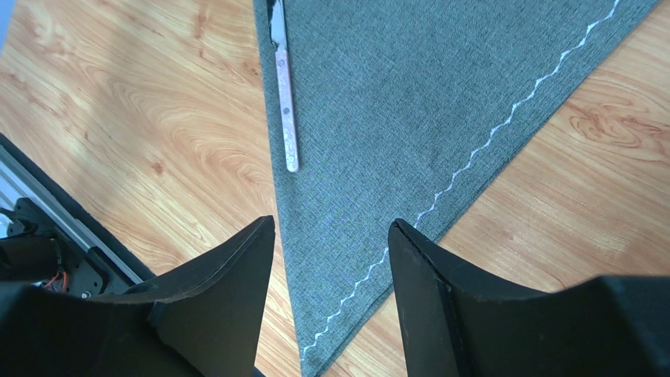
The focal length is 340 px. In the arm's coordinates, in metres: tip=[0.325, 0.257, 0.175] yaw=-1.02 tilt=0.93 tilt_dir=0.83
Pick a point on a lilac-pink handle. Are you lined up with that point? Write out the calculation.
Lilac-pink handle: at (280, 55)
Where the gripper would land if lowered vertically: (392, 205)
Error right in the image ≈ -0.106 m
Error up in the image ≈ 0.143 m
Image right, in the arm's axes = (cos(yaw), sin(yaw)) = (cos(-1.02), sin(-1.02)) = (0.523, -0.852)
Image up, in the arm's axes = (-sin(yaw), cos(yaw)) = (0.852, 0.523)
Move = error right × image right + error up × image up = -0.106 × (0.523, -0.852) + 0.143 × (0.852, 0.523) = (0.066, 0.165) m
Target = tip + move = (0.325, 0.257) + (0.066, 0.165) = (0.391, 0.422) m
Length of the move = √(0.066² + 0.165²) = 0.178 m
Lined up (within 0.02 m)? 0.178 ≥ 0.02, so no
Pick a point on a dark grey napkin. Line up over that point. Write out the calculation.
Dark grey napkin: at (433, 80)
Where the gripper would land if lowered vertically: (392, 205)
Error right in the image ≈ 0.036 m
Error up in the image ≈ 0.105 m
Image right, in the arm's axes = (cos(yaw), sin(yaw)) = (cos(-1.02), sin(-1.02)) = (0.523, -0.852)
Image up, in the arm's axes = (-sin(yaw), cos(yaw)) = (0.852, 0.523)
Move = error right × image right + error up × image up = 0.036 × (0.523, -0.852) + 0.105 × (0.852, 0.523) = (0.108, 0.024) m
Target = tip + move = (0.325, 0.257) + (0.108, 0.024) = (0.433, 0.281) m
Length of the move = √(0.108² + 0.024²) = 0.111 m
Lined up already (within 0.02 m)? 0.111 ≥ 0.02, so no
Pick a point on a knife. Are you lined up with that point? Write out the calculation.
Knife: at (287, 113)
Where the gripper would land if lowered vertically: (392, 205)
Error right in the image ≈ -0.100 m
Error up in the image ≈ 0.088 m
Image right, in the arm's axes = (cos(yaw), sin(yaw)) = (cos(-1.02), sin(-1.02)) = (0.523, -0.852)
Image up, in the arm's axes = (-sin(yaw), cos(yaw)) = (0.852, 0.523)
Move = error right × image right + error up × image up = -0.100 × (0.523, -0.852) + 0.088 × (0.852, 0.523) = (0.023, 0.131) m
Target = tip + move = (0.325, 0.257) + (0.023, 0.131) = (0.348, 0.388) m
Length of the move = √(0.023² + 0.131²) = 0.133 m
Lined up (within 0.02 m)? 0.133 ≥ 0.02, so no
